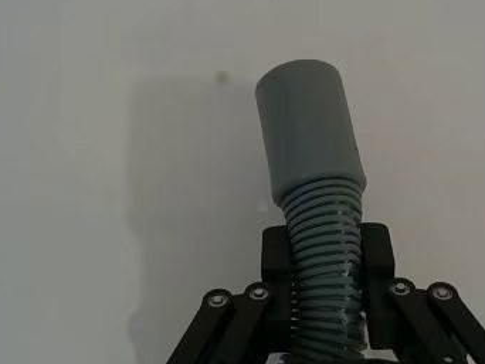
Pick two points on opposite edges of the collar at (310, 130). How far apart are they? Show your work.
Real span ≈ 2.8 cm
Endpoints: (264, 139), (351, 123)
Span in pixels = √((351 − 264)² + (139 − 123)²) = 88 px
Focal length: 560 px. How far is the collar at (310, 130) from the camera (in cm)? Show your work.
Distance from the camera = focal length × real span ÷ span in pixels = 560 × 2.8 ÷ 88 = 17.8 cm
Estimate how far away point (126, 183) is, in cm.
17.4
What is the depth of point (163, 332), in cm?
15.8
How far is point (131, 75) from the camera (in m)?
0.187
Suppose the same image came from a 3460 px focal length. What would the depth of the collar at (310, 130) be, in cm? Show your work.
Distance from the camera = focal length × real span ÷ span in pixels = 3460 × 2.8 ÷ 88 = 110.1 cm
